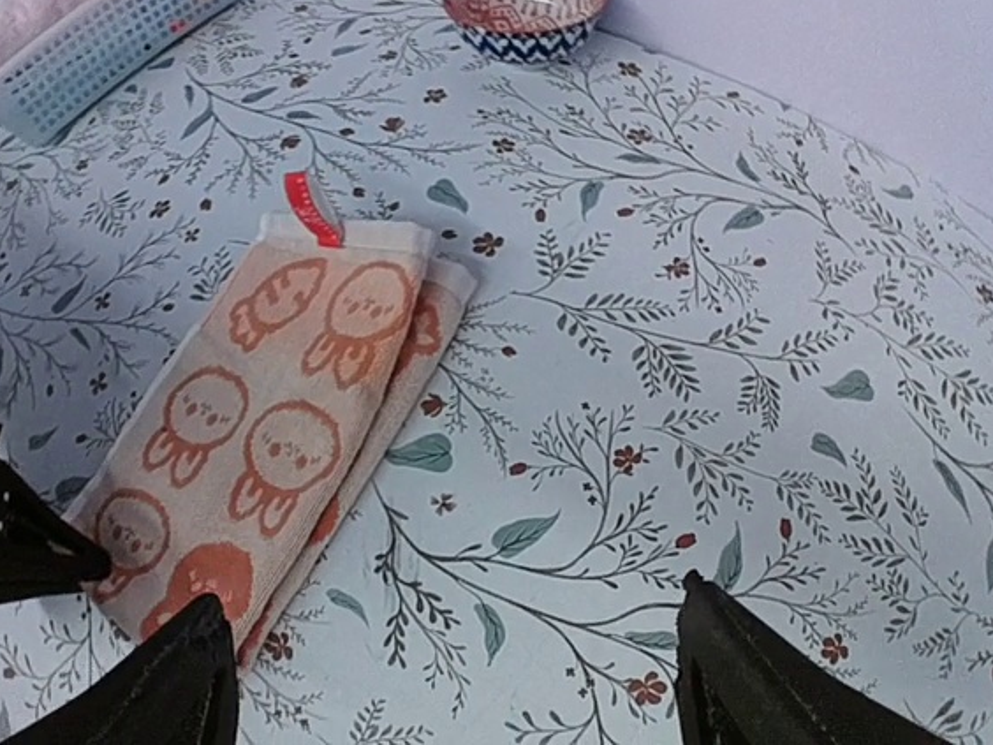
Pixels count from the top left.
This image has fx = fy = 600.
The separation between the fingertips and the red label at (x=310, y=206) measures 24.8 centimeters.
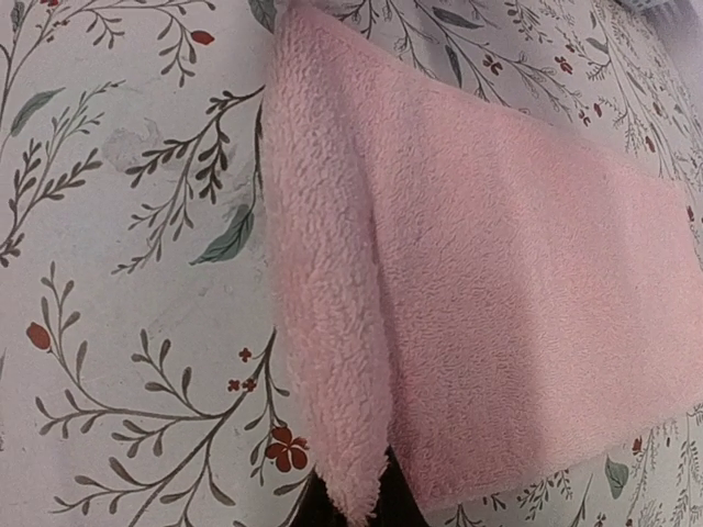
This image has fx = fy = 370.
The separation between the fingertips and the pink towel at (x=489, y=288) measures 7.4 centimeters.
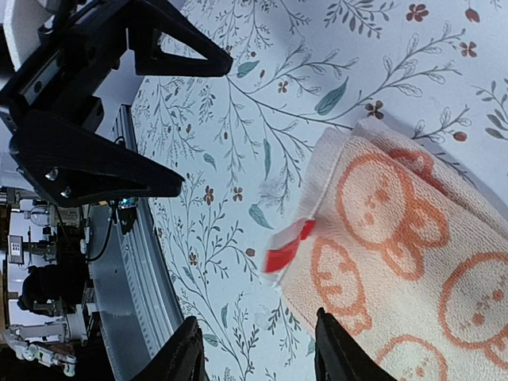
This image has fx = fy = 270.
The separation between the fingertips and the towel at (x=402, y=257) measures 8.3 centimeters.
